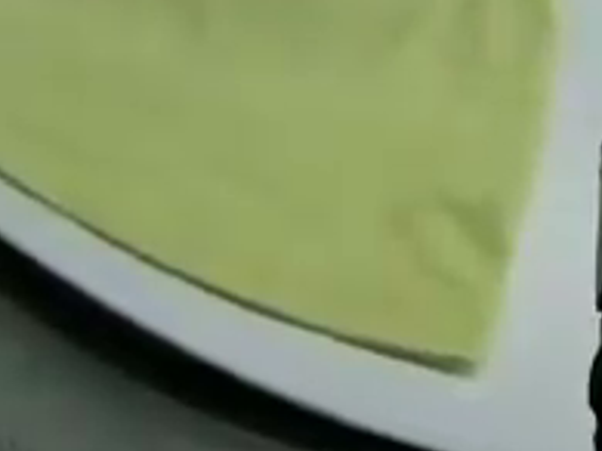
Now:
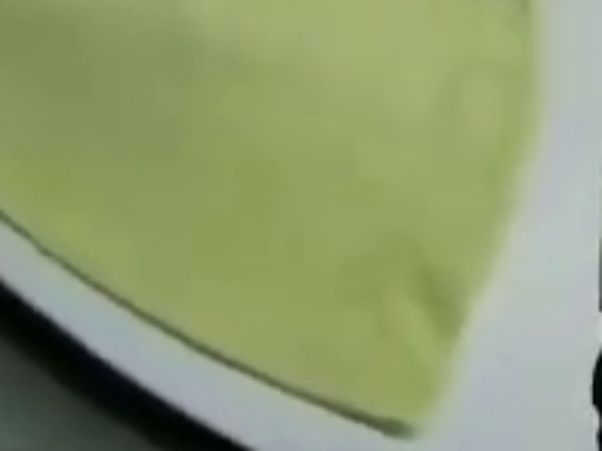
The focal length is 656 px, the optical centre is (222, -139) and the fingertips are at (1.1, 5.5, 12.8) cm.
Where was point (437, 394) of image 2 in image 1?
[491, 327]
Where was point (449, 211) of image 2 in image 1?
[476, 142]
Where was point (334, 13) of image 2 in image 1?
out of view
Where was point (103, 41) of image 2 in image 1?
[113, 9]
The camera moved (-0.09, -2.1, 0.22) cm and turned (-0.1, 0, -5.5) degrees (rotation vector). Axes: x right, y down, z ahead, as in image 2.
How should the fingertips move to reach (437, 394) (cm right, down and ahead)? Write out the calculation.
Same point in image 1: (491, 327)
Lens distortion: too large to triangulate
Estimated depth ≈ 15.3 cm
Right of the camera ≈ 7.1 cm
Down from the camera ≈ 17.5 cm
Offset = (right, down, depth) - fingertips = (7.1, 17.5, 15.3) - (1.1, 5.5, 12.8) = (6.0, 12.0, 2.5) cm
Is that point where the fingertips would close? no
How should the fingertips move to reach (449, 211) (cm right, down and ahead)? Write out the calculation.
Same point in image 1: (476, 142)
Lens distortion: too large to triangulate
Estimated depth ≈ 21.2 cm
Right of the camera ≈ 8.6 cm
Down from the camera ≈ 13.2 cm
Offset = (right, down, depth) - fingertips = (8.6, 13.2, 21.2) - (1.1, 5.5, 12.8) = (7.5, 7.7, 8.4) cm
Is that point where the fingertips would close? no
